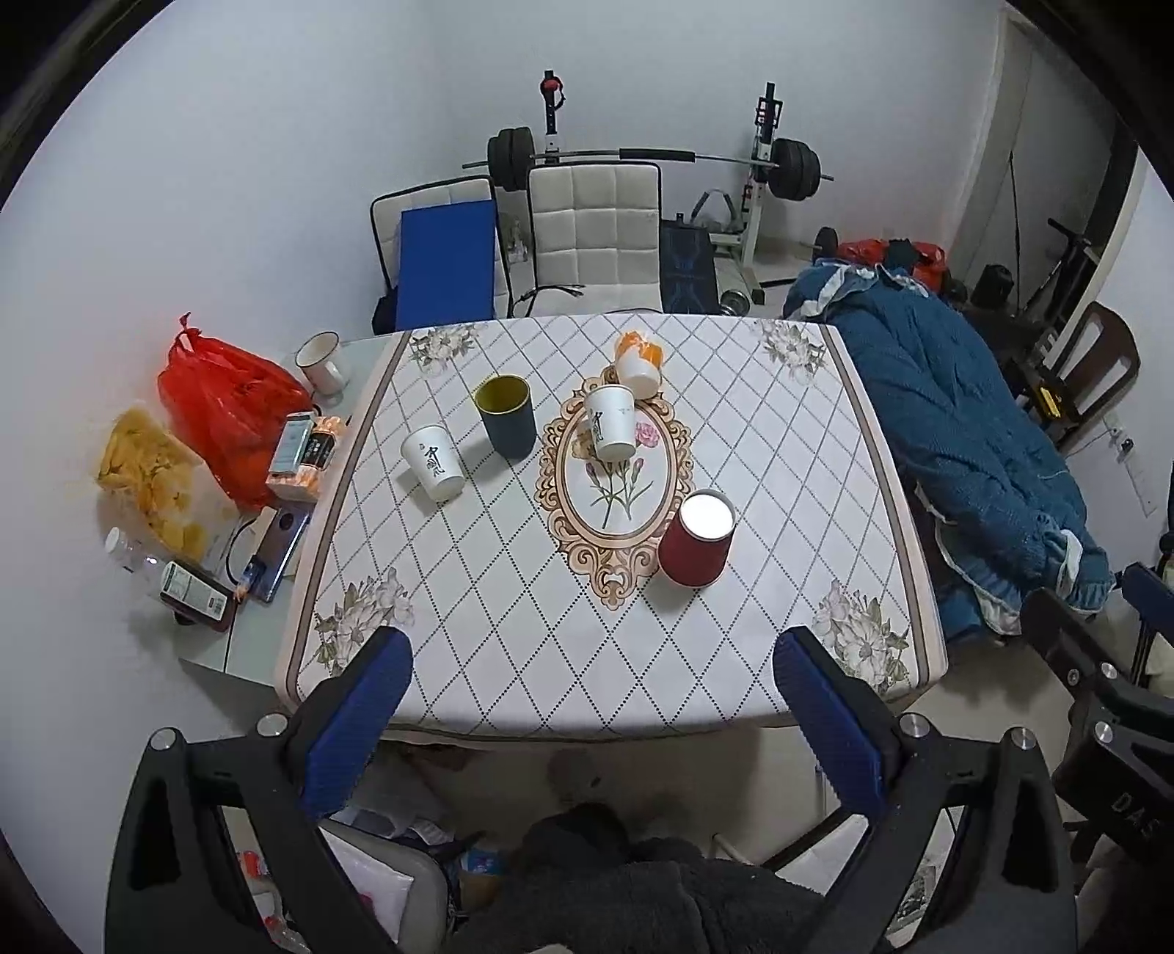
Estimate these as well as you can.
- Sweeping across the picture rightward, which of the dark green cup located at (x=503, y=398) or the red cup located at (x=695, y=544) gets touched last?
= the red cup
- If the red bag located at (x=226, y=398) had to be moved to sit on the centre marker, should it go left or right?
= right
